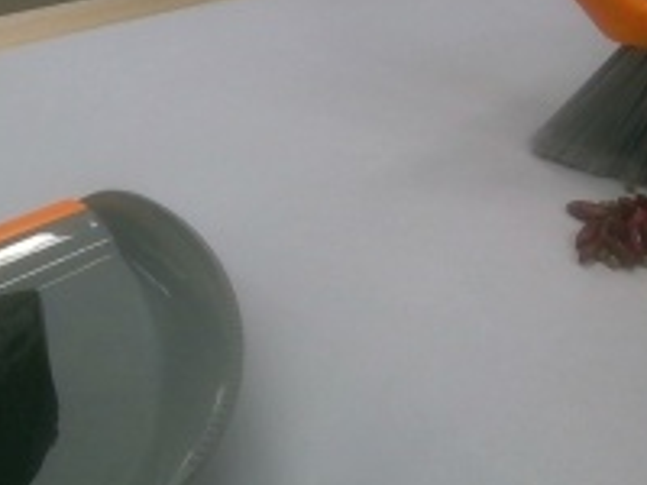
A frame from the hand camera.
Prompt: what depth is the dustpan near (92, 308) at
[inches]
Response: It's roughly 8.6 inches from the lens.

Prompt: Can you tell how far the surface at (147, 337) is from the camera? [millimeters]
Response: It's roughly 211 millimeters from the lens.

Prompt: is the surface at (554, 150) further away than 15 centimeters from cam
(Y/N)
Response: Y

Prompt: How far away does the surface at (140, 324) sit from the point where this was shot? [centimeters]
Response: Close to 21.5 centimeters.

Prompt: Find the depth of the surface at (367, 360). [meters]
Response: Somewhere near 0.216 meters.

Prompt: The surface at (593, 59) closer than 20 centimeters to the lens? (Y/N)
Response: N

